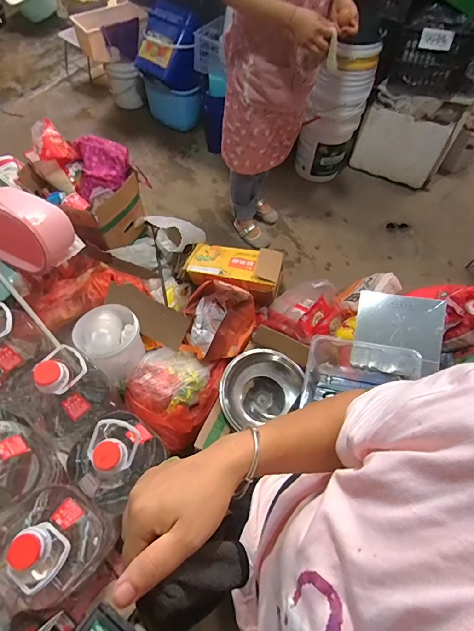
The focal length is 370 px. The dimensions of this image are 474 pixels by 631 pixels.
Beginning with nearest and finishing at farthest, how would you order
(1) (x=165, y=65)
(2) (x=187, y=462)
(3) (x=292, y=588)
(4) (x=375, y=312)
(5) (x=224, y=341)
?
1. (3) (x=292, y=588)
2. (2) (x=187, y=462)
3. (4) (x=375, y=312)
4. (5) (x=224, y=341)
5. (1) (x=165, y=65)

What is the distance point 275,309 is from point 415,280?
832 millimetres

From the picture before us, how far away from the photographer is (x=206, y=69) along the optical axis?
1771 mm

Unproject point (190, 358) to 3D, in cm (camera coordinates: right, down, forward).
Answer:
(-17.3, 15.6, 134.9)

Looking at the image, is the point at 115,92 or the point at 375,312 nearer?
the point at 375,312

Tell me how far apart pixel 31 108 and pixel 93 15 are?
0.594m

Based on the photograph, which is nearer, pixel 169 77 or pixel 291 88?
pixel 291 88

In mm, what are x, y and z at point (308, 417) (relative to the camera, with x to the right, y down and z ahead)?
(73, 104, 378)

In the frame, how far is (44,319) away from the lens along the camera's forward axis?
1353 millimetres

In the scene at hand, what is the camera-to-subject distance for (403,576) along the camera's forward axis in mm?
204

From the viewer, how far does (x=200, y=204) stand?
182.9 cm

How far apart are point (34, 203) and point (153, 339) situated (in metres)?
0.641

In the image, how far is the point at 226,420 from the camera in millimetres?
1167

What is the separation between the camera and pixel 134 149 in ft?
6.423

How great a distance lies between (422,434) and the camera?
0.226 meters

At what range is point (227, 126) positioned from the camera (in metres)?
1.328

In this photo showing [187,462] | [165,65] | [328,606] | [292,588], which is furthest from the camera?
[165,65]

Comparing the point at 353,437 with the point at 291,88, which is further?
the point at 291,88

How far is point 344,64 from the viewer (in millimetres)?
1425

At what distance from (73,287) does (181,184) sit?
82.6 centimetres

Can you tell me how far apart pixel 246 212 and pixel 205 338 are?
746 mm

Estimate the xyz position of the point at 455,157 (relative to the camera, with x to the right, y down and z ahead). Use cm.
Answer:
(115.6, -83.8, 196.9)

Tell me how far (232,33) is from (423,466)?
4.361 ft
